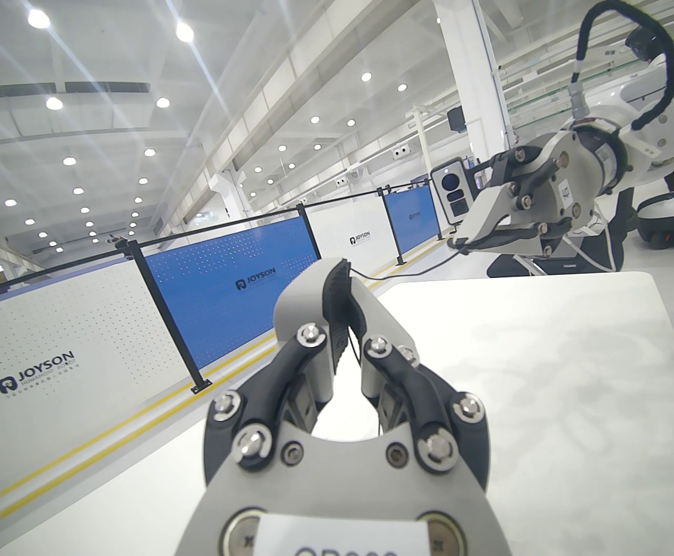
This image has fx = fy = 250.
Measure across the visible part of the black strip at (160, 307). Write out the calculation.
Physical size: about 114.0 cm
Edge pixels: (128, 244), (202, 389)
Apparent size = sqrt((202 - 128)^2 + (389 - 244)^2) = 163 px
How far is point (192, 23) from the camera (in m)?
3.336
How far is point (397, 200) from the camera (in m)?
3.738
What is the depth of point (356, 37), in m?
4.187
